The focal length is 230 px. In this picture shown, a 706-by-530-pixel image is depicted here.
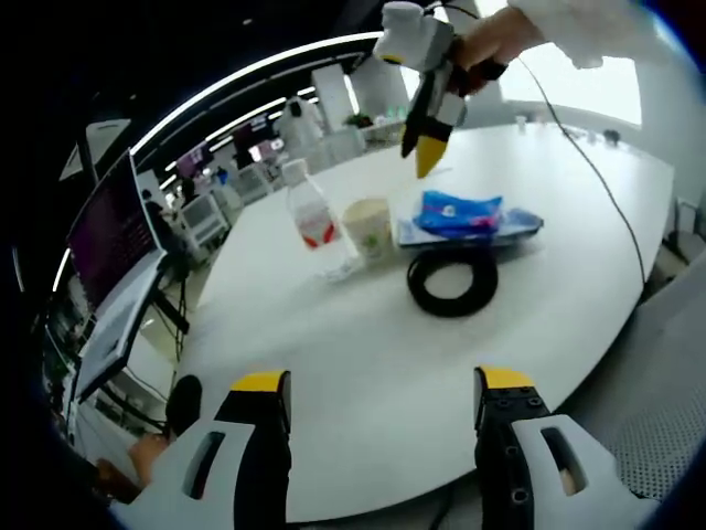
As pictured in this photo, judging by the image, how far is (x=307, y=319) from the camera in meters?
0.296

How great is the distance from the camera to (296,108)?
6.797ft

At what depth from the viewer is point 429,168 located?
22.1cm

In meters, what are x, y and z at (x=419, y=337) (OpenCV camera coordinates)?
(0.045, 0.067, 0.232)

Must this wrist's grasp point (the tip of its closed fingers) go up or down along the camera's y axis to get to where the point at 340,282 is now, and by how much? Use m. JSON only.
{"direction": "up", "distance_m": 0.036}

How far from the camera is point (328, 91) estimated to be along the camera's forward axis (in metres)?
4.259

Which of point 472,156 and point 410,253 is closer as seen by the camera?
point 410,253

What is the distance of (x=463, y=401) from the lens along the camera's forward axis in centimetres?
16.7

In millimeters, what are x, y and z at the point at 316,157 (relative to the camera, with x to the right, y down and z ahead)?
(-382, -724, 1322)

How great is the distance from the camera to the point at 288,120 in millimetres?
2146

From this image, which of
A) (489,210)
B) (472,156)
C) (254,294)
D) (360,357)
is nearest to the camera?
(360,357)

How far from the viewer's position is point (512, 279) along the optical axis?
9.89 inches

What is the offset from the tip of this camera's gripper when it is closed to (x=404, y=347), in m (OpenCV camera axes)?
(0.031, 0.026, 0.104)

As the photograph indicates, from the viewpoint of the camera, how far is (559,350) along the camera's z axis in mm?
165

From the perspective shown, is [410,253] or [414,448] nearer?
[414,448]

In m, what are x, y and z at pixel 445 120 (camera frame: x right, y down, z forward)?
(0.067, -0.146, 0.186)

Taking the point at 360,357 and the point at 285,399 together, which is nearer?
the point at 285,399

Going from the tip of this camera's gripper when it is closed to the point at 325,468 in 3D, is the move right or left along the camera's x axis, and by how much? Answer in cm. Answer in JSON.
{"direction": "left", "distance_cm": 4.1}

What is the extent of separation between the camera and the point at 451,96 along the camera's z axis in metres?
0.168

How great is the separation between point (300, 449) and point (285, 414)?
135mm

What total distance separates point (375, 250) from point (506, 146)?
790mm

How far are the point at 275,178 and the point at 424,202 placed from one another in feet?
8.481

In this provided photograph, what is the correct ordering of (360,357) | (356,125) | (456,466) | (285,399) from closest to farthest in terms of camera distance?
(285,399)
(456,466)
(360,357)
(356,125)

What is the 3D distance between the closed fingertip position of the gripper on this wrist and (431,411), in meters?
0.095

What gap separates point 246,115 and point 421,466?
616.0cm

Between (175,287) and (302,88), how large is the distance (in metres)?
5.191

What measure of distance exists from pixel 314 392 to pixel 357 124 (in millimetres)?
3824
